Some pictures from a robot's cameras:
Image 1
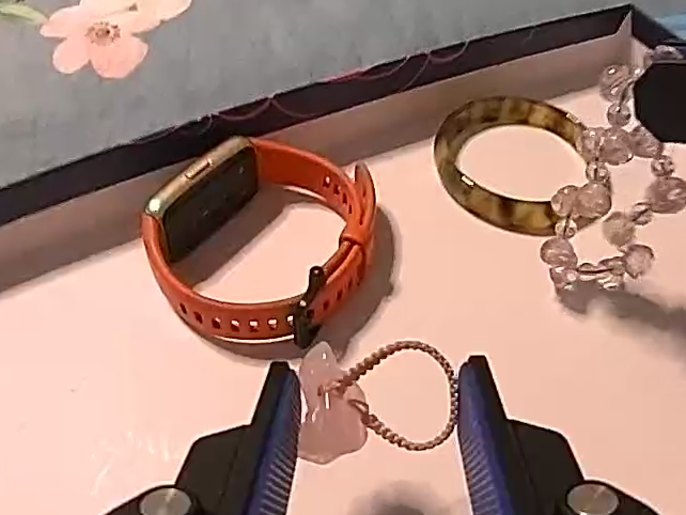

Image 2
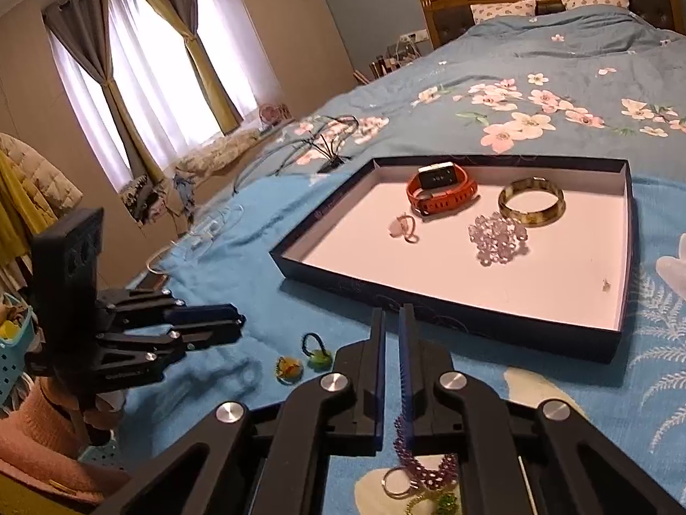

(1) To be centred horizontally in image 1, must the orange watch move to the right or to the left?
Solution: Right.
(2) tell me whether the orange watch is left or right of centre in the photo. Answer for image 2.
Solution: Right.
